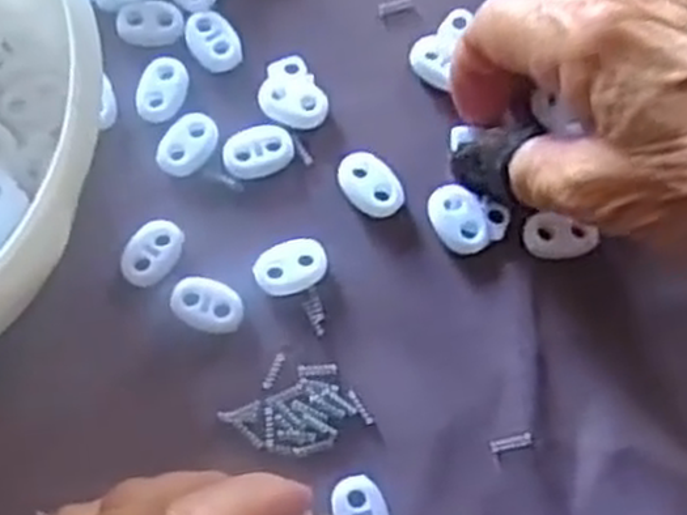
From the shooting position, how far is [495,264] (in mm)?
317

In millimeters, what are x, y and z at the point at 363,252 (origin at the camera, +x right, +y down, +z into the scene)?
(6, -1, 316)

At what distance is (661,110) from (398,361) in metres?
0.103

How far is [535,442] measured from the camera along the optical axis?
303 millimetres

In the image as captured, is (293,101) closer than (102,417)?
No

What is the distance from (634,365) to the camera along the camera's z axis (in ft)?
1.030

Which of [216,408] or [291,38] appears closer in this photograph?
[216,408]

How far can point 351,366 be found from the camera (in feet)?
0.999

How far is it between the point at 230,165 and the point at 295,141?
2.2cm

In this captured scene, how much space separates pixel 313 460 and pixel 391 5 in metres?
0.155

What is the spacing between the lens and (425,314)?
12.25 inches

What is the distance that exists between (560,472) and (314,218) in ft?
0.346

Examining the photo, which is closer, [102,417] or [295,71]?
[102,417]

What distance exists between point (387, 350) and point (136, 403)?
0.255ft

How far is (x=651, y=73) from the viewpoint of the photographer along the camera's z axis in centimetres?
25.6

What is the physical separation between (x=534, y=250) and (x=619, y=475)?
7.1cm

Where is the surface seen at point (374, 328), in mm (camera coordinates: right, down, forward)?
(9, 22, 309)

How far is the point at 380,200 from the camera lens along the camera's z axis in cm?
31.9

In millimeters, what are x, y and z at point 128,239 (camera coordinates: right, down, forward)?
(-67, -6, 309)

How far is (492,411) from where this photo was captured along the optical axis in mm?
304

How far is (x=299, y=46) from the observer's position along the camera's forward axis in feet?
1.105
